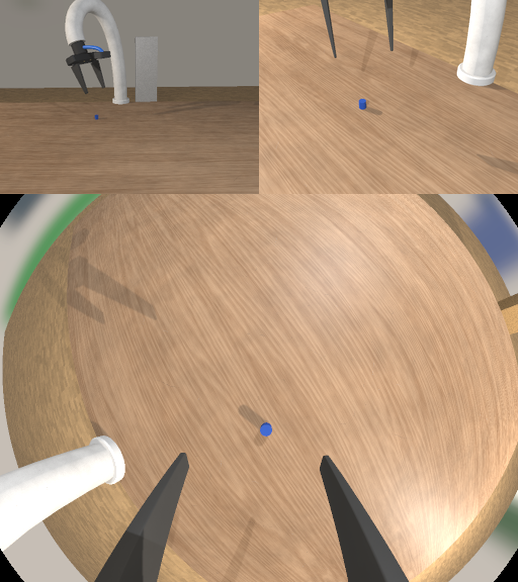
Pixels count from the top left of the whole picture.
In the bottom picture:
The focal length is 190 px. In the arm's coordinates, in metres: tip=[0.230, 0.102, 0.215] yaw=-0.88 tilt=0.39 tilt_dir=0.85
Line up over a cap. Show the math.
Cap: at (266, 429)
Where the gripper would land: (260, 431)
Error right in the image ≈ 0.007 m
Error up in the image ≈ 0.006 m
Image right, in the arm's axes = (cos(yaw), sin(yaw)) = (cos(-0.88), sin(-0.88)) = (0.637, -0.771)
Image up, in the arm's axes = (-sin(yaw), cos(yaw)) = (0.771, 0.637)
Move = error right × image right + error up × image up = 0.007 × (0.637, -0.771) + 0.006 × (0.771, 0.637) = (0.009, -0.002) m
New position = tip + move = (0.230, 0.102) + (0.009, -0.002) = (0.239, 0.100) m
Length of the move = √(0.009² + (-0.002)²) = 0.009 m
Already lined up (within 0.02 m)? 0.009 < 0.02, so yes
